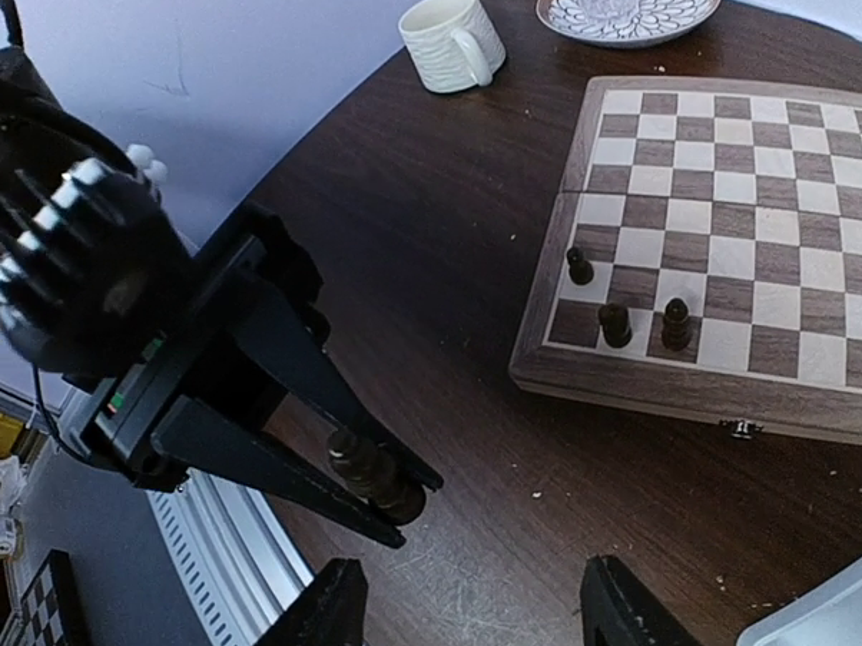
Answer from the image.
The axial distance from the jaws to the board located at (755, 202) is 228 millimetres.
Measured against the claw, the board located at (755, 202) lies right.
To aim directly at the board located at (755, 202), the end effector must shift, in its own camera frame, up.
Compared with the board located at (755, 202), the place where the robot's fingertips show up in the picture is lower.
